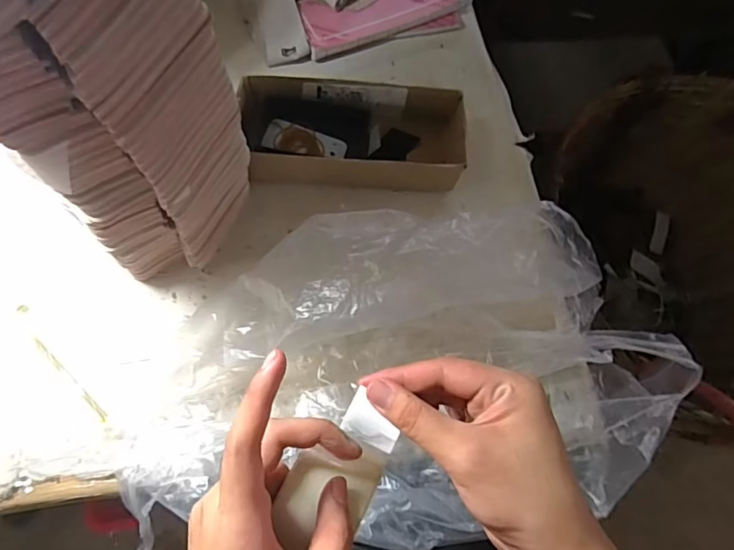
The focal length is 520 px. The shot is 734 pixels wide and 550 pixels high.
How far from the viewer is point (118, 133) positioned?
34.1 cm

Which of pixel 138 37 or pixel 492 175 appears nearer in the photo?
pixel 138 37

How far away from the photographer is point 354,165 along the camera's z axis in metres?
0.619

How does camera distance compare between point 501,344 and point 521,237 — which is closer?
point 521,237

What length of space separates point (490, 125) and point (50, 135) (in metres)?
0.549

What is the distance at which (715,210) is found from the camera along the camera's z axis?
138.3 centimetres

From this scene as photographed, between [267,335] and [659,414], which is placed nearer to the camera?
[267,335]

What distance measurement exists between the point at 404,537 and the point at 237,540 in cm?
28.7

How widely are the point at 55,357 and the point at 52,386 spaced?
0.030 meters

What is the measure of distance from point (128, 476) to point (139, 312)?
0.175 metres

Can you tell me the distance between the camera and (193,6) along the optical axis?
349 millimetres

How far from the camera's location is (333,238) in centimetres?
51.5

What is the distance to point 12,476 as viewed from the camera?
48.3 centimetres

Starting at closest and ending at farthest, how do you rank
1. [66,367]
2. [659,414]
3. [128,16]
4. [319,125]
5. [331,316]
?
[128,16] → [331,316] → [66,367] → [659,414] → [319,125]

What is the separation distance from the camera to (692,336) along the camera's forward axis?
1439 millimetres

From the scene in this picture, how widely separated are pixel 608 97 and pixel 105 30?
3.813ft

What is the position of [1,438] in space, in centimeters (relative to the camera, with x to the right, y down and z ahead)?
(-37.1, 16.6, 49.0)

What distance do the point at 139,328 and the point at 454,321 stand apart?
347 mm

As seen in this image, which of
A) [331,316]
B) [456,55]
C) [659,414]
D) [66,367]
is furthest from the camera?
[456,55]

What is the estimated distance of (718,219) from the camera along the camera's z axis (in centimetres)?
138.3

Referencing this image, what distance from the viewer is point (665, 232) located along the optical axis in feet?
4.786

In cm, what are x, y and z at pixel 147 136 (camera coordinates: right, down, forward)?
(-16.3, -10.2, 36.5)

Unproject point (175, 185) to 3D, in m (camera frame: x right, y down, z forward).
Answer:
(-0.164, -0.076, 0.425)
